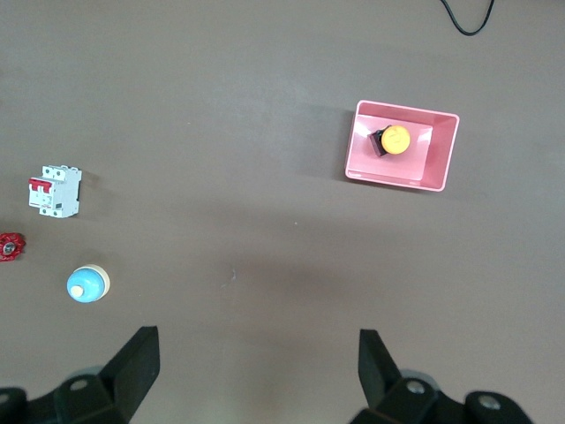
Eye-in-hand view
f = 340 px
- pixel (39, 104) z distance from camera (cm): 54.8
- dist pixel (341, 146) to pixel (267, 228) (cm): 18.0
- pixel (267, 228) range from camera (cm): 57.3
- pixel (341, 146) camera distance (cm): 55.0
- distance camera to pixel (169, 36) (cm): 52.8
